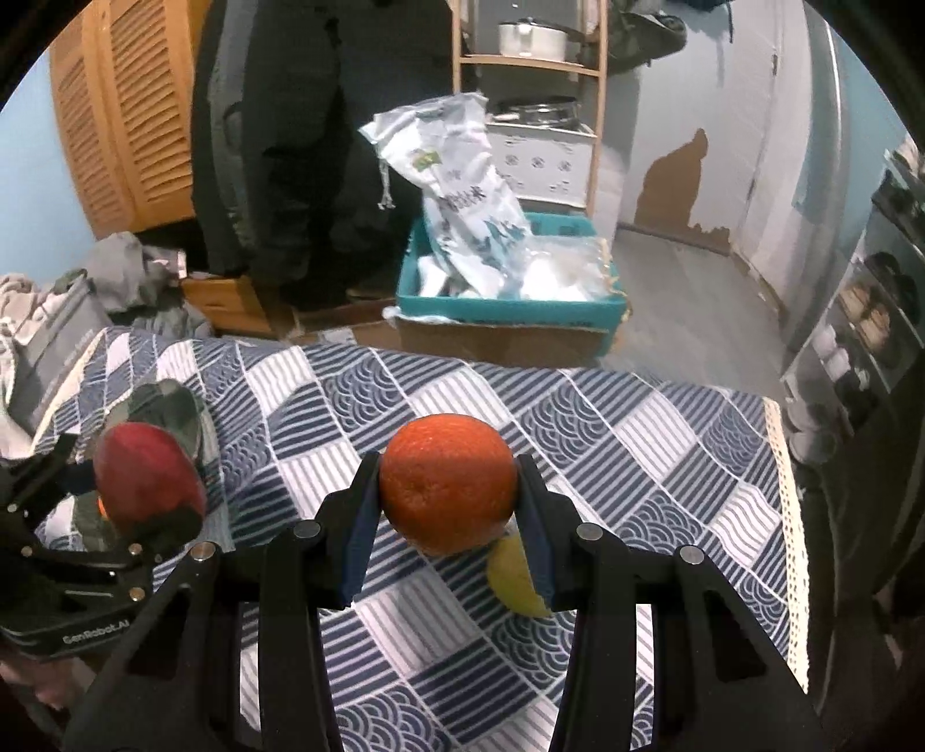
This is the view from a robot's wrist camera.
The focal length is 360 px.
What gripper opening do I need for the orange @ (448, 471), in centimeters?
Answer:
4.1
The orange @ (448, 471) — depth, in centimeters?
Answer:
9.6
